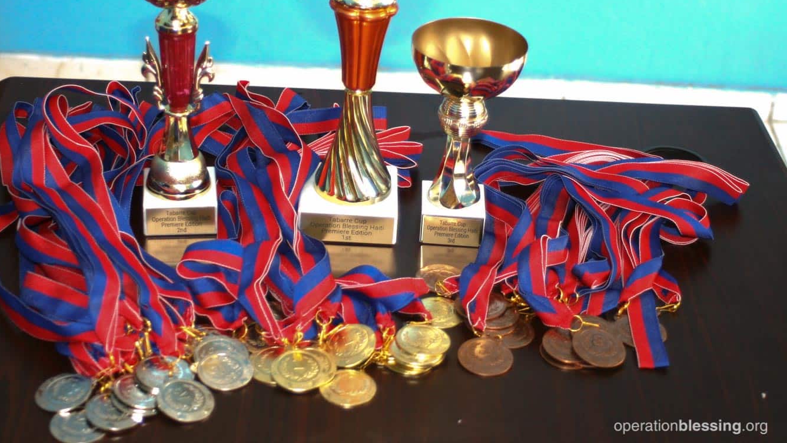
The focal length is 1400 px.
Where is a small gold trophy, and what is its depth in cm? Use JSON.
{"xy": [363, 13], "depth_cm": 121.4}
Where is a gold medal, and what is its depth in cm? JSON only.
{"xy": [302, 370], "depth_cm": 114.9}
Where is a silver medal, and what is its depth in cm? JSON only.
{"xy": [160, 372], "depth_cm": 114.6}
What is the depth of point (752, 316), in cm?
122.3
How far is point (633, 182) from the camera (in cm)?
134.5
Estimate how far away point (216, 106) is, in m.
1.420
